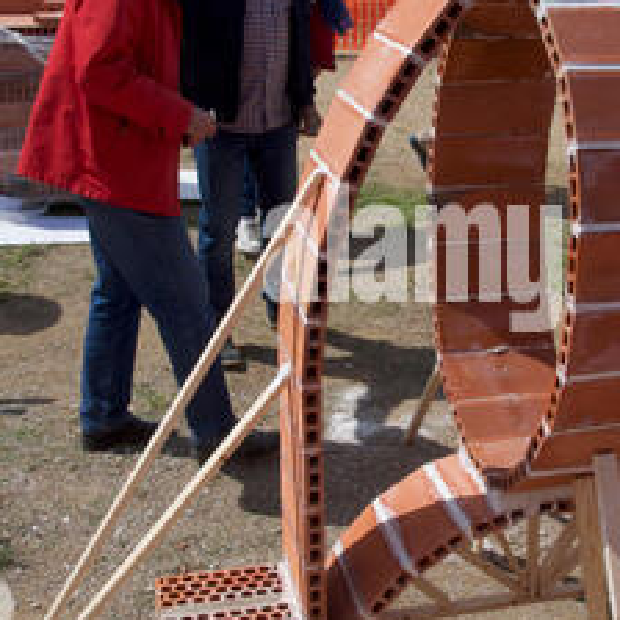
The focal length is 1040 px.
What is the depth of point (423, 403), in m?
4.193
